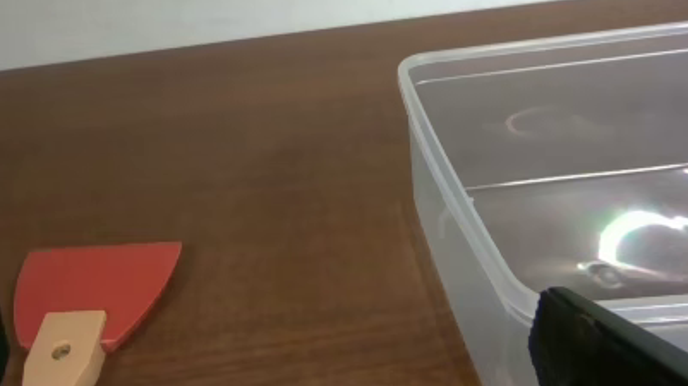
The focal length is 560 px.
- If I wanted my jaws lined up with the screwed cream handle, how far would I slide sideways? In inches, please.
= left: 4.0
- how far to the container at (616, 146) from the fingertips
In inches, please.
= 13.3
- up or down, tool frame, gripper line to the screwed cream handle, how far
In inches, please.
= down: 6.0
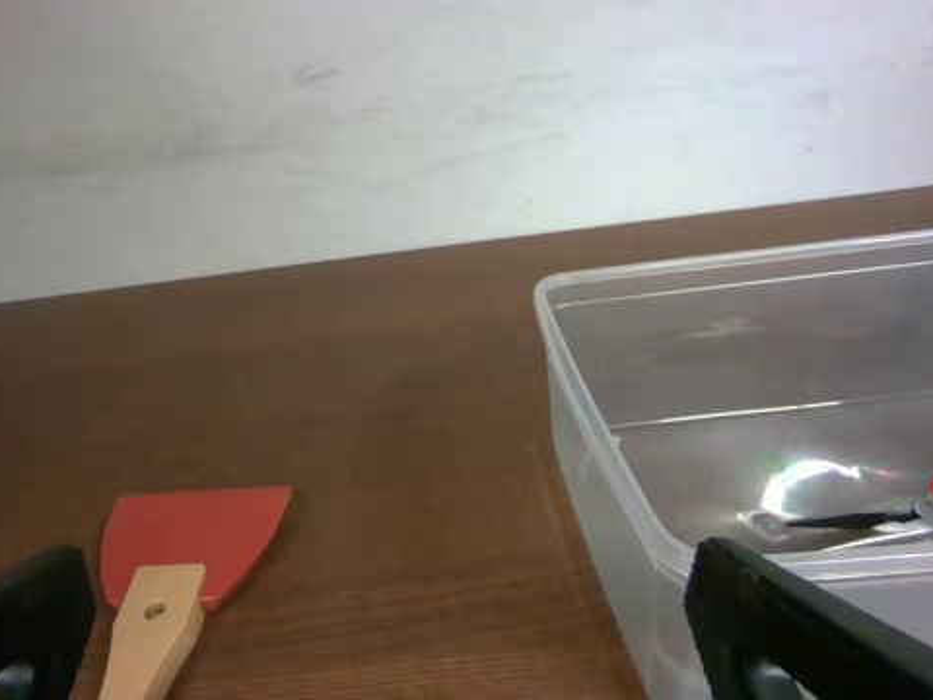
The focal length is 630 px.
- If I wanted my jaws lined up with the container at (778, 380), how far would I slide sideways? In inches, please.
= right: 8.5
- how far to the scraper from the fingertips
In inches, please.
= 9.7
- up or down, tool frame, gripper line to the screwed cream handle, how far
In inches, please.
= down: 6.0
